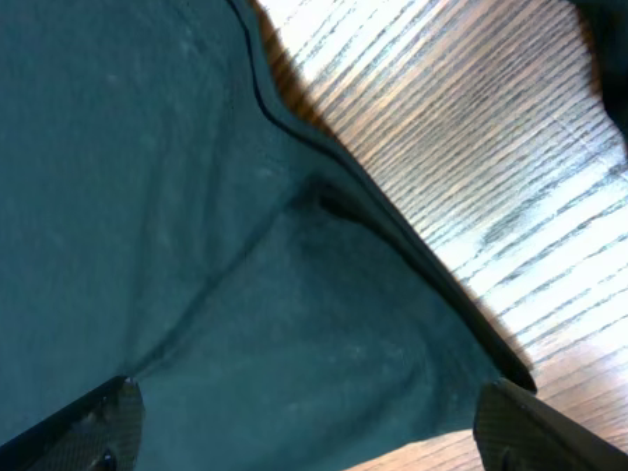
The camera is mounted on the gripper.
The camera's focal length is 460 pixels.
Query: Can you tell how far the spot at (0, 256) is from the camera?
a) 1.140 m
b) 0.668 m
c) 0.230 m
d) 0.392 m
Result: c)
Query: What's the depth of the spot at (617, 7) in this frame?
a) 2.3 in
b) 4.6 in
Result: b)
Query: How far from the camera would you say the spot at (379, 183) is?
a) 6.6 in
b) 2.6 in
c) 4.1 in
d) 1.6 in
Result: a)
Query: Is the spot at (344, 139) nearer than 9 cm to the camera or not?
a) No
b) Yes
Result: a)
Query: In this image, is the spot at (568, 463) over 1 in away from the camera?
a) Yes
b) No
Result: a)
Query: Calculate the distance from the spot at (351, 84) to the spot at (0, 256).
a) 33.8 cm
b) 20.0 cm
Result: b)
